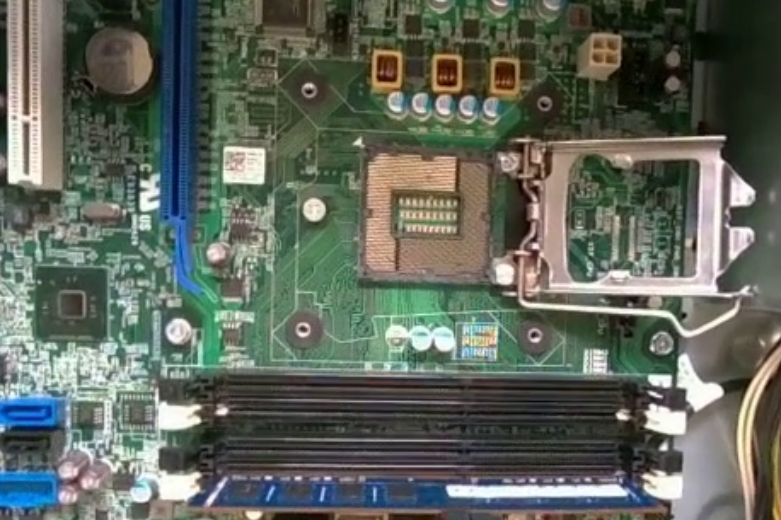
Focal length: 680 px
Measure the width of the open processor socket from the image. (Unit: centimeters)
My estimate is 4.0 centimeters.

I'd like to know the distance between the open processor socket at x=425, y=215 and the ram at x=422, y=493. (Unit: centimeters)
Roughly 8.7 centimeters in a straight line.

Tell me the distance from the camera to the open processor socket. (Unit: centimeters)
21.6 centimeters from the camera.

